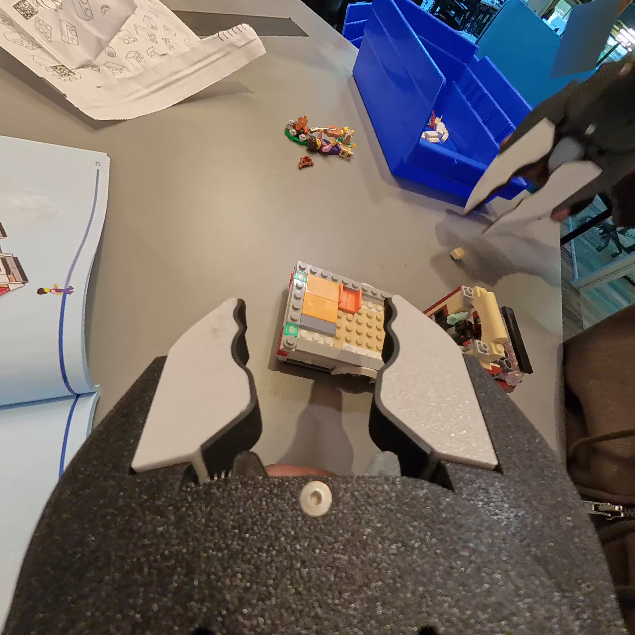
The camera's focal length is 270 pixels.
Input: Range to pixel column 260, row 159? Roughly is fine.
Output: approximately 0.26 m
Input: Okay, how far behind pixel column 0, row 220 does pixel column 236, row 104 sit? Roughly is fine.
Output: approximately 0.15 m
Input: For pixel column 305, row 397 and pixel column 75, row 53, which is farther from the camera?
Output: pixel column 75, row 53
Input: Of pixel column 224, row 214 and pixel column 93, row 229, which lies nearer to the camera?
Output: pixel column 93, row 229
